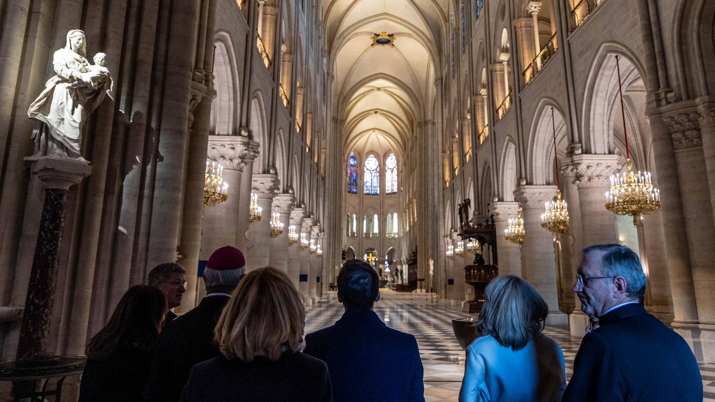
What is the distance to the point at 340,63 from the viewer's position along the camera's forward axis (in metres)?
35.8

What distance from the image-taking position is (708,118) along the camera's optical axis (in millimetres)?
6799

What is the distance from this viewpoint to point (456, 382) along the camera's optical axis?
5.45 meters

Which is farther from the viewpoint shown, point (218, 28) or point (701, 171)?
point (218, 28)

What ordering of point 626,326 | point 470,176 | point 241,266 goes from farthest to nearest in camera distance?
point 470,176, point 241,266, point 626,326

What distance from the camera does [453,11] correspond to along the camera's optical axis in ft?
80.4

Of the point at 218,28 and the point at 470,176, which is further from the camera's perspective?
the point at 470,176

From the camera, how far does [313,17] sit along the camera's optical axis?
2307 centimetres

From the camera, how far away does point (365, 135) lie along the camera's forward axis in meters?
55.7

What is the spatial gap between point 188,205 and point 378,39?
28990 millimetres

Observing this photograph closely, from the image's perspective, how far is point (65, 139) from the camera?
3.91m

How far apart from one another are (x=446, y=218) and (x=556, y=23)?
18.3 meters

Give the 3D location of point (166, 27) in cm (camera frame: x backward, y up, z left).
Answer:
(-619, 235, 258)

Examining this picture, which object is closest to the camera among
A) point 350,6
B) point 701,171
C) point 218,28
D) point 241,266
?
point 241,266

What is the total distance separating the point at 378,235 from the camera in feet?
187

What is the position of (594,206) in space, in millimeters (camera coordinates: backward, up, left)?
(-10129, -130, -5270)

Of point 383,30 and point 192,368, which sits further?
point 383,30

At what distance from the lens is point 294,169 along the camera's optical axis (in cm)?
1700

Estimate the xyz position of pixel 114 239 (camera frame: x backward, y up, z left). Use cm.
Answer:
(-506, -42, 269)

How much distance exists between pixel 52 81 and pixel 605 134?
34.0 ft

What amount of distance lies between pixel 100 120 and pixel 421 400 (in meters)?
4.55

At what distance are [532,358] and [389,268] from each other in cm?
5533

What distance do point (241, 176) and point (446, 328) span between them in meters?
6.30
